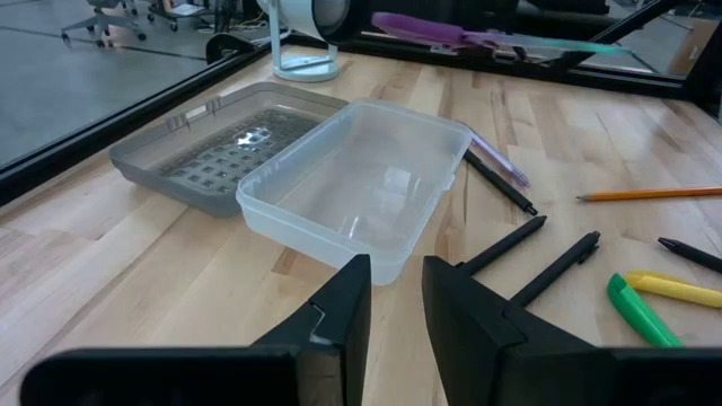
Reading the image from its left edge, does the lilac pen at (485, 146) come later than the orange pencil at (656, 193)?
No

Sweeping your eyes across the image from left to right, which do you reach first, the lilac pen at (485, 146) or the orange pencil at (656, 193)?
The lilac pen

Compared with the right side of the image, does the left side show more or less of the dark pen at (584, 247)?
Less

